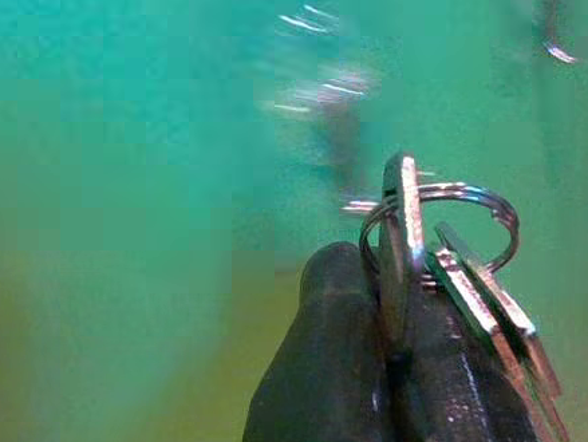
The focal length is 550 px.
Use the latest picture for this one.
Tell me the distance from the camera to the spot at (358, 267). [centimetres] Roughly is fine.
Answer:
9 centimeters
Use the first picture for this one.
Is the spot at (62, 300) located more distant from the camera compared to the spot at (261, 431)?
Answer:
Yes
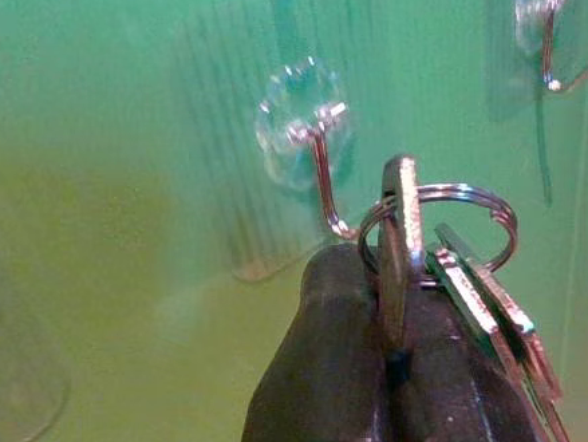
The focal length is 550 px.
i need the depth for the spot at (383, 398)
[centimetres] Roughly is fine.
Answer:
6 centimeters
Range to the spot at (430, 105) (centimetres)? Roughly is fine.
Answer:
16 centimeters
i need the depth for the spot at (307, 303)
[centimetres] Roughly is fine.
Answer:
8 centimeters
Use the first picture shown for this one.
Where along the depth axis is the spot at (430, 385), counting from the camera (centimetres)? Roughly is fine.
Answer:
6 centimeters
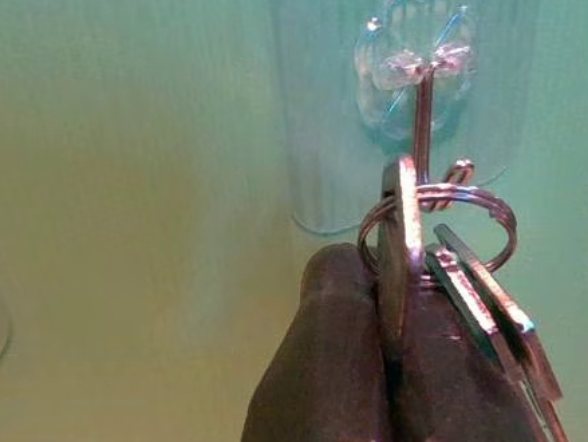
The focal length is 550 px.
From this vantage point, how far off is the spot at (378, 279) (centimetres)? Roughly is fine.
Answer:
8 centimeters
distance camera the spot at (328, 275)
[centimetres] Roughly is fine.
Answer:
9 centimeters
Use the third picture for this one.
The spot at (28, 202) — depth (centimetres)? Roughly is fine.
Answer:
10 centimeters
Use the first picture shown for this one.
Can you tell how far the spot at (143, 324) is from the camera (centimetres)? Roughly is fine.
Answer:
11 centimeters
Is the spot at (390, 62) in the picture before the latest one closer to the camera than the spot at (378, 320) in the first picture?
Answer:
No
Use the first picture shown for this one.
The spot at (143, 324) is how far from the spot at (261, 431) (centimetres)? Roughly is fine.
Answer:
5 centimeters
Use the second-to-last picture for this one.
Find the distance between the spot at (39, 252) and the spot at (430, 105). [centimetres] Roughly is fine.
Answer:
12 centimeters
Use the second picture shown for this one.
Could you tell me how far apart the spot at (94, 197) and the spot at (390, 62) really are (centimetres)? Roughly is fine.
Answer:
9 centimeters
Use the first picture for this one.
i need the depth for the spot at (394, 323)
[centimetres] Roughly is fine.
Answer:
7 centimeters
